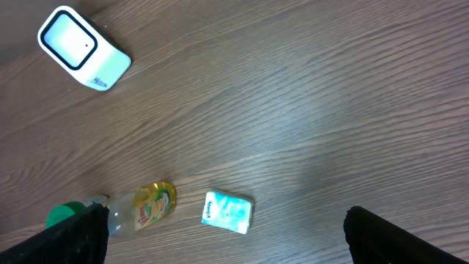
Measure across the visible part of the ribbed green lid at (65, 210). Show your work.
Physical span: about 5.8 cm
Opposite edges: (47, 219), (81, 203)
Span in pixels = sqrt((81 - 47)^2 + (219 - 203)^2) = 38 px
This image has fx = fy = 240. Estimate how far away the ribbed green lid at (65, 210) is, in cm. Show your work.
Distance from the camera = focal length * physical span / span in pixels = 240 * 5.8 / 38 = 36.6 cm
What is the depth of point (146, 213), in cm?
33.7
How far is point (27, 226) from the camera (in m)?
0.504
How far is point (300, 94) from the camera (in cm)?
37.5
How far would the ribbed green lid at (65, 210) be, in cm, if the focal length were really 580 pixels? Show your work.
Distance from the camera = focal length * physical span / span in pixels = 580 * 5.8 / 38 = 88.5 cm
